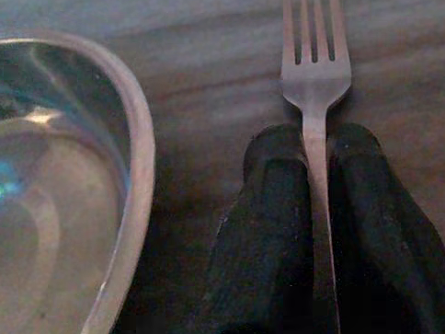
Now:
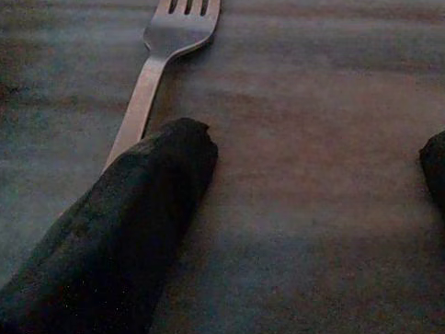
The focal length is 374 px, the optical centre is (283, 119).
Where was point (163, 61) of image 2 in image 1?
moved
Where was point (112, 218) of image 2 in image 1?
on the gripper
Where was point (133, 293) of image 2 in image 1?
on the gripper
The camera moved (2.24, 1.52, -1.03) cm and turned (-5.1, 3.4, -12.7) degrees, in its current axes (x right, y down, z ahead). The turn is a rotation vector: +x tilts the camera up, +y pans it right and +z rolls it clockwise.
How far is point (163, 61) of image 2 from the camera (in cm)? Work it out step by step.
Same point in image 1: it moved, so can't triangulate
Depth by eye ≈ 11.5 cm
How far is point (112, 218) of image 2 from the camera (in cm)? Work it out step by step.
Same point in image 1: it moves with the camera, so can't triangulate
Depth by eye ≈ 5.9 cm
